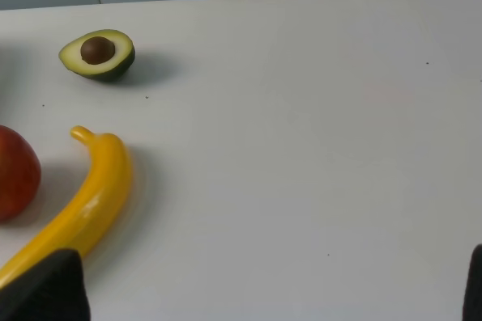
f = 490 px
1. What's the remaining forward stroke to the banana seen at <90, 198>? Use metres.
0.262 m
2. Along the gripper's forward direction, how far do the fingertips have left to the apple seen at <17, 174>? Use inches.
10.7 in
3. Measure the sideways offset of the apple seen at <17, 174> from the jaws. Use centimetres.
left: 20.5 cm
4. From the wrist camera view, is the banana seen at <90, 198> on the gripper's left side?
yep
